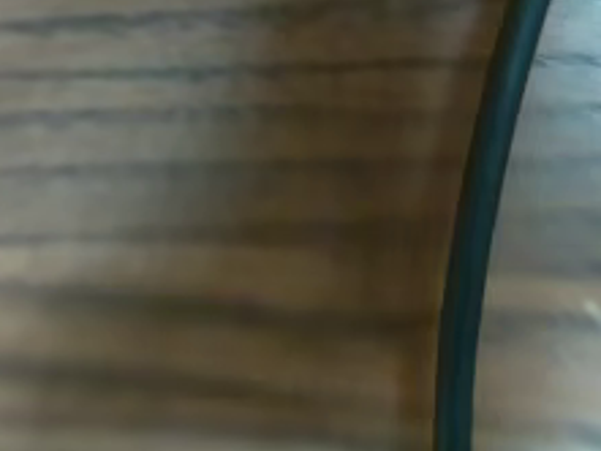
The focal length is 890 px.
point (270,308) camera range	0.10 m.
distance from camera to point (384,129)	0.10 m.
viewer distance to point (439,139)	0.10 m.
